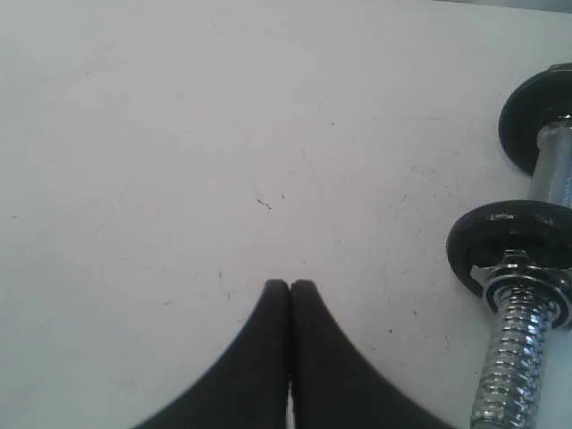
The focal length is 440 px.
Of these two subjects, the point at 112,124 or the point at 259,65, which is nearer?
the point at 112,124

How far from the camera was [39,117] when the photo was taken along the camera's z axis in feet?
1.222

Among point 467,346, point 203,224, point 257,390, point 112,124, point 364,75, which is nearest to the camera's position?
point 257,390

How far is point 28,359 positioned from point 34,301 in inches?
1.36

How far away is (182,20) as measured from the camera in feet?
1.776

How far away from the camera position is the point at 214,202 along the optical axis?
1.011 feet

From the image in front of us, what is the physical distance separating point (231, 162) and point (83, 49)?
247 millimetres

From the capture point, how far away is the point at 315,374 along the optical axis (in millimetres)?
74

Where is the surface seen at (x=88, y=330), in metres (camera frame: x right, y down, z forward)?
(-0.105, 0.073, 0.238)

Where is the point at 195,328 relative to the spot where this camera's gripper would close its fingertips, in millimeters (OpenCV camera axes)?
(-50, 40, 118)

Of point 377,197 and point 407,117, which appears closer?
point 377,197

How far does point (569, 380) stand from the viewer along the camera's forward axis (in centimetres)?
22.5

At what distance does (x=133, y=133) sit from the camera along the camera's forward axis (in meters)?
0.363

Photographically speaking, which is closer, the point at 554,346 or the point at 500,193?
the point at 554,346

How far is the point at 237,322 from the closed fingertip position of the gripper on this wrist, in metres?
0.130

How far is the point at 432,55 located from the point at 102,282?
42.8 centimetres

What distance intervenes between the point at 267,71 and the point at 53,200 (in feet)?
0.804

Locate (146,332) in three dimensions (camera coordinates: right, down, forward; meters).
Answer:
(-0.074, 0.074, 0.237)

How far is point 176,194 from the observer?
312 millimetres

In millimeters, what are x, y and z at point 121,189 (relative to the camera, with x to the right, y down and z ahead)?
(-115, -3, 312)

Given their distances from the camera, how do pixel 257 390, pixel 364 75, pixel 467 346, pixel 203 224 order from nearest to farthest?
pixel 257 390 < pixel 467 346 < pixel 203 224 < pixel 364 75

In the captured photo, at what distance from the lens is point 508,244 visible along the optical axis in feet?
0.757

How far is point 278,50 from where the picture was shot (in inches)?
19.51

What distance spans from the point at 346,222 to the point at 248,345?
0.223m

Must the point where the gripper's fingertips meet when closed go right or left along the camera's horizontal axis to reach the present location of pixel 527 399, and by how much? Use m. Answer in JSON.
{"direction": "right", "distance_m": 0.104}

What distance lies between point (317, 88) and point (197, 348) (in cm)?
28.8

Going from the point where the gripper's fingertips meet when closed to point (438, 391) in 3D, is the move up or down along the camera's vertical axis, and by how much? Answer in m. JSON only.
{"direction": "down", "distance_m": 0.066}
